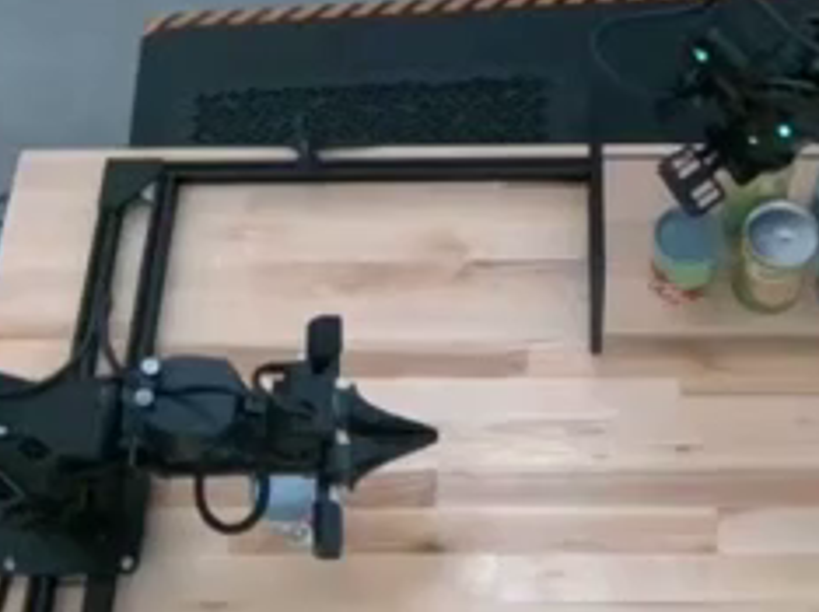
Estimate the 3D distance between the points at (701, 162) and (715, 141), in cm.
2.9
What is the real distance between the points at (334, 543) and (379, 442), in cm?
9.0
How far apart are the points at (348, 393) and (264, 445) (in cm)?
8.0
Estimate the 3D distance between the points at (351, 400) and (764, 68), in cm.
39.8
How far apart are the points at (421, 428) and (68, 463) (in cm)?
25.9
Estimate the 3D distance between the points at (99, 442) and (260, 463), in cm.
11.4
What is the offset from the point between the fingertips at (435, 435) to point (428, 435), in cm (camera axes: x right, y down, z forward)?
-0.5, -0.1, -0.8
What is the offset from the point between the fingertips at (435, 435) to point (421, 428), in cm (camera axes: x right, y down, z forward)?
-1.0, -0.6, -0.8
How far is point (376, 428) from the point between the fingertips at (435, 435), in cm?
4.7
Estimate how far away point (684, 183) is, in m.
0.919
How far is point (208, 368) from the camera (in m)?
0.769
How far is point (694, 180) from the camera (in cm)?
92.1
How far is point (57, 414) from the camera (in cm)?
79.6
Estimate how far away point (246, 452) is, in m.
0.831
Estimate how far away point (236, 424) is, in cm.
83.1
